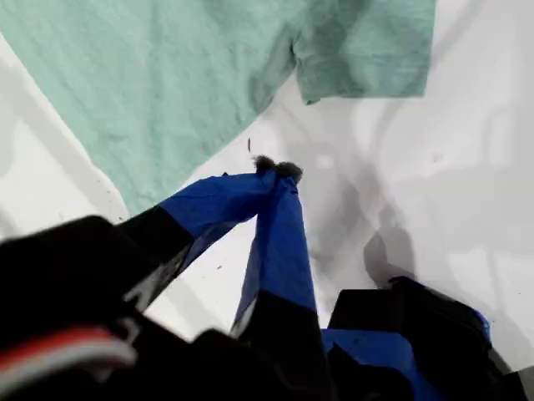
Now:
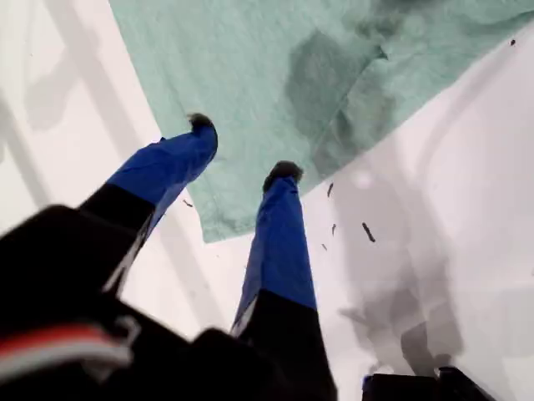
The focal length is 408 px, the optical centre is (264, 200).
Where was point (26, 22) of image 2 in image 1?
out of view
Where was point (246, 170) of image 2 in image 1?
[156, 138]
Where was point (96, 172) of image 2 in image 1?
[39, 191]
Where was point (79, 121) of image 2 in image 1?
[10, 148]
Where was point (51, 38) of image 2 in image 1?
out of view
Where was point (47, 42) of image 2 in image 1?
out of view
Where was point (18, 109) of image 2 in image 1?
out of view
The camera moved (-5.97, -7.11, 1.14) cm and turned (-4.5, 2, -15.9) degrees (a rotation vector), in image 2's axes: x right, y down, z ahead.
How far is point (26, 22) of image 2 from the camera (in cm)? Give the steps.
Same point in image 1: out of view, so can't triangulate
Depth ≈ 32.8 cm
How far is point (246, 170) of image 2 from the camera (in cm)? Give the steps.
Same point in image 1: (156, 138)
Lens distortion: small
Corrected for the turn = (156, 138) rotated by (4.5, -2, 15.9) degrees = (165, 74)
Parallax in y = 74 − 170 = -96 px
Pixels from centre = 74 − 200 = -126 px
Depth = (focal length × move down − pixels from centre × move ahead) / parallax = (408 × (-7.11) − (-126) × 1.14) / (-96) = (-2900.88 − (-143.64)) / (-96) = -2757.24 / (-96) = 28.7 cm
